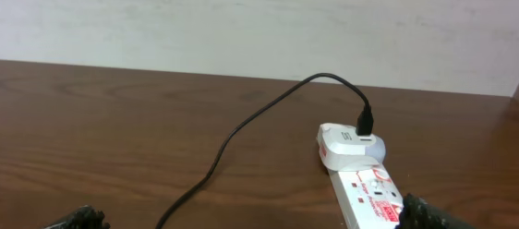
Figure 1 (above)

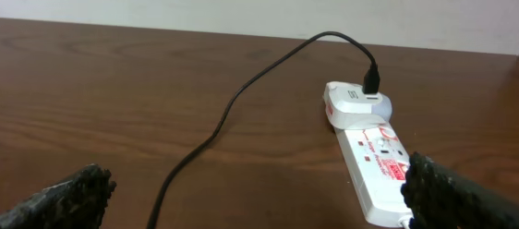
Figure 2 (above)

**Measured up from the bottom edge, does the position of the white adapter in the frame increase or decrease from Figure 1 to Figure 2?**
increase

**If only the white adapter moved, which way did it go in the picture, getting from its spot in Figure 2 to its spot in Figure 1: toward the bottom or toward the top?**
toward the bottom

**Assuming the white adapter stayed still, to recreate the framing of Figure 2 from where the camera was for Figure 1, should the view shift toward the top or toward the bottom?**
toward the bottom

